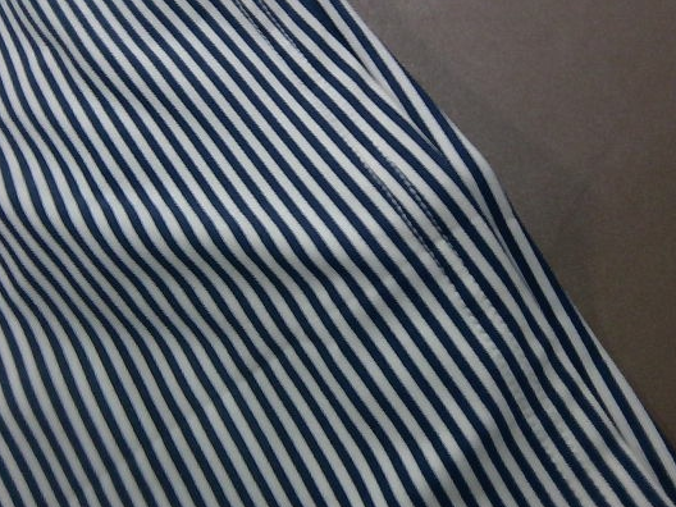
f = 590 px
Of pixel (368, 450) and pixel (96, 167), the shallower in depth is pixel (368, 450).
For pixel (74, 85) versus pixel (108, 494), closer to the camera is pixel (108, 494).
The depth of pixel (133, 252) is 7.6 inches.
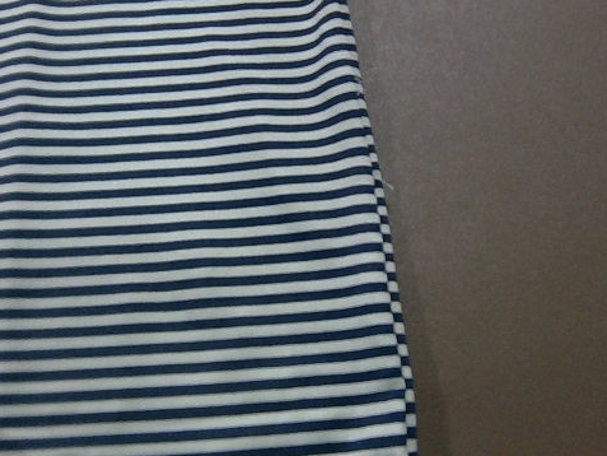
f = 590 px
The depth of pixel (531, 433) is 6.5 inches.
